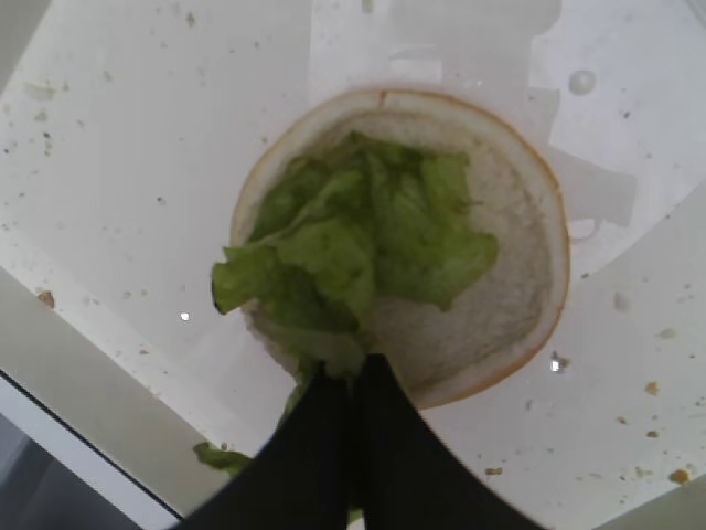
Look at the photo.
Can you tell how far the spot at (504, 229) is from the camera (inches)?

The camera is 5.3 inches from the spot at (504, 229).

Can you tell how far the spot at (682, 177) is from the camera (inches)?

The camera is 5.3 inches from the spot at (682, 177).

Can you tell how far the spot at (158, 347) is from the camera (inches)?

The camera is 7.5 inches from the spot at (158, 347).

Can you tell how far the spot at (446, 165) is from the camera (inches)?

The camera is 5.1 inches from the spot at (446, 165).

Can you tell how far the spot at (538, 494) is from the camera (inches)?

The camera is 7.2 inches from the spot at (538, 494).

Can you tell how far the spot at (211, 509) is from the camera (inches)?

The camera is 2.6 inches from the spot at (211, 509).

